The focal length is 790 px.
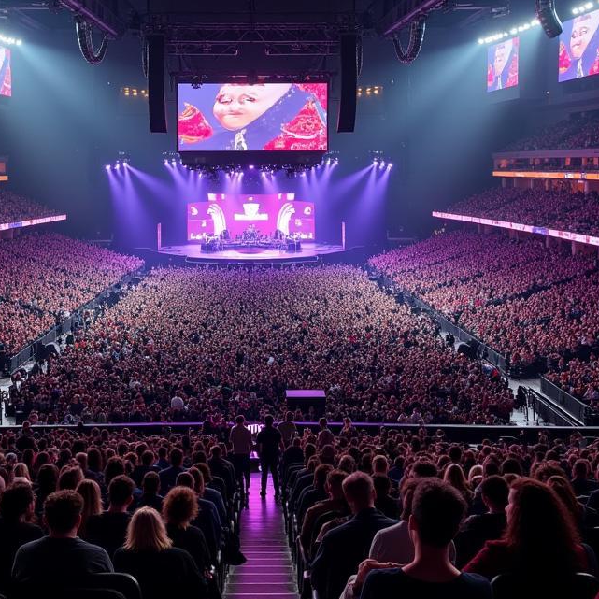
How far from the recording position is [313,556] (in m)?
6.59

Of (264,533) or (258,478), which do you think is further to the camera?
(258,478)

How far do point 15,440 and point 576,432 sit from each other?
10677 millimetres

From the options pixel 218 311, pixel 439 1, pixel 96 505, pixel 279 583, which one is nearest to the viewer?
pixel 96 505

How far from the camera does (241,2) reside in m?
26.6

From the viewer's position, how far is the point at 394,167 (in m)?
52.1

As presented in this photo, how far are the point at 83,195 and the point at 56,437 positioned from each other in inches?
1516

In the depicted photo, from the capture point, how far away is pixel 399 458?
1073 centimetres

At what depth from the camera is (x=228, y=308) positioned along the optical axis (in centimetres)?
2940

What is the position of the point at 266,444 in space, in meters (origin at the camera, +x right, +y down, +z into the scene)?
(-0.60, 2.58, 14.38)

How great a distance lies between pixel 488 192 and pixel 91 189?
24974 mm

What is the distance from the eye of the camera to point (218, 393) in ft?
61.6

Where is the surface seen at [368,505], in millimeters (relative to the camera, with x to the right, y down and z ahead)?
(420, 1256, 4999)

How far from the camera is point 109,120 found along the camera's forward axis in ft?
163

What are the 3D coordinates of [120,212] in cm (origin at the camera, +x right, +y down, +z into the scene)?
(-1180, -571, 5122)

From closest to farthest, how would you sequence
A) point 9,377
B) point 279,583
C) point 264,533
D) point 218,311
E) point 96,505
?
1. point 96,505
2. point 279,583
3. point 264,533
4. point 9,377
5. point 218,311

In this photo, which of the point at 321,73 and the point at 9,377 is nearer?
the point at 9,377

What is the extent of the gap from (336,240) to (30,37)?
23778 mm

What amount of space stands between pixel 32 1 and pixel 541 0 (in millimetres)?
20916

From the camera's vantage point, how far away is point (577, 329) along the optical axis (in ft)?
84.3

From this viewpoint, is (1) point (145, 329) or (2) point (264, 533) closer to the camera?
(2) point (264, 533)

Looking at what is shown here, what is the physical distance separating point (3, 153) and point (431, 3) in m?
34.6

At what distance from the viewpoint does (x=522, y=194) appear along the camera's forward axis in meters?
44.3
